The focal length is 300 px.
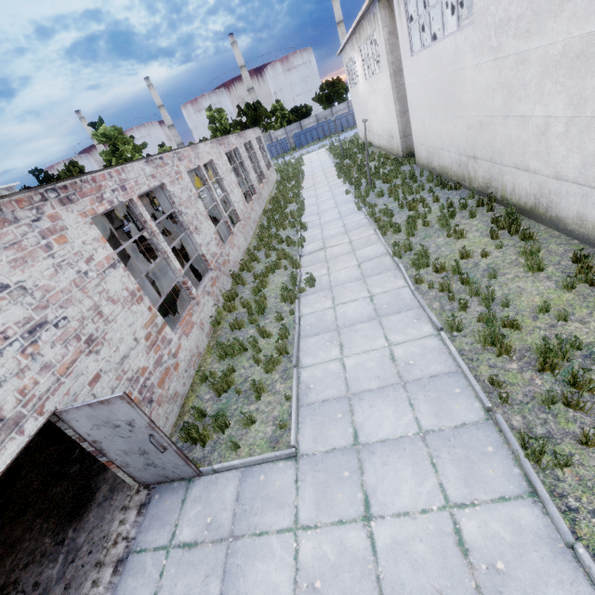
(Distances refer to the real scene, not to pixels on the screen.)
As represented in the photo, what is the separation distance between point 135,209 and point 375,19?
17576 mm

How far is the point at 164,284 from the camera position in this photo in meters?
9.58

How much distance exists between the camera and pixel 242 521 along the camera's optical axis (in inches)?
172

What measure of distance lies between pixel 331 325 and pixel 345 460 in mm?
3396

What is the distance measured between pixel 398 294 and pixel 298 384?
3.45 metres

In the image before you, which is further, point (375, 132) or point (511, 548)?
point (375, 132)

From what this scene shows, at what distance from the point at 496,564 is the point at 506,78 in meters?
10.0

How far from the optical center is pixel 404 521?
3.71 meters

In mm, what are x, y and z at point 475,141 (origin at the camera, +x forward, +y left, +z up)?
(9883, -5914, 5173)

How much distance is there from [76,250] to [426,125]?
14.6 m

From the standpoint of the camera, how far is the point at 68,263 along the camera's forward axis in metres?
5.18

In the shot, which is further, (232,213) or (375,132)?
(375,132)

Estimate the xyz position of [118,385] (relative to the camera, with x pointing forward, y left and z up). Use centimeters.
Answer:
(545, 328, -161)

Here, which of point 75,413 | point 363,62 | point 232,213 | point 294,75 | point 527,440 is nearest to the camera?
point 527,440

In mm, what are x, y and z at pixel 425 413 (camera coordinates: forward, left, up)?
(4754, -2043, -1850)

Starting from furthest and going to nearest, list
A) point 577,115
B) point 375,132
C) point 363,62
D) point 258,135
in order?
point 258,135
point 375,132
point 363,62
point 577,115

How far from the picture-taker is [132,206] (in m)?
7.50

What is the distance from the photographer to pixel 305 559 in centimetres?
374

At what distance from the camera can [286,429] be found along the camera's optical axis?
541cm

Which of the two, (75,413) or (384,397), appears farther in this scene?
(384,397)

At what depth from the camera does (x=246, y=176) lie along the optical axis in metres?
20.2

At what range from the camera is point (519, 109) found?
24.5 ft

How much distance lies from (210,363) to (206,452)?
265 centimetres
